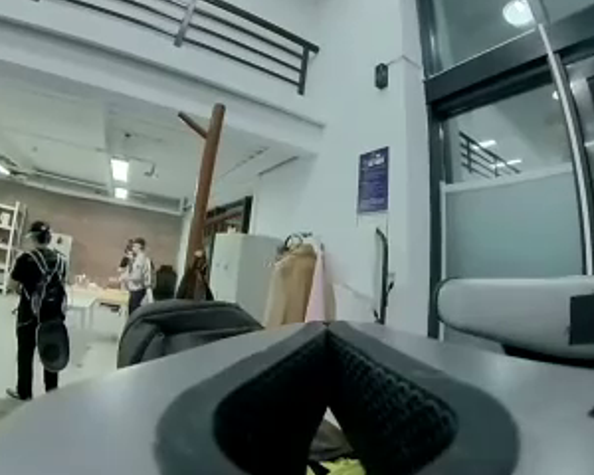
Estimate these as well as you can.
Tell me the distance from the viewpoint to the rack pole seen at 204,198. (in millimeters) Its depth is about 695 millimeters.
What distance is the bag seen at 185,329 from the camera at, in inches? That's 22.5 inches.
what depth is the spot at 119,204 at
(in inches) 246.0 inches or so.
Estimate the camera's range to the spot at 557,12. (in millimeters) I'd say 1121 millimeters.
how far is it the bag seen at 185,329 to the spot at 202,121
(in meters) Estimated: 2.030 meters.
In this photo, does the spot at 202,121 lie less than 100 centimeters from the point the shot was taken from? No.
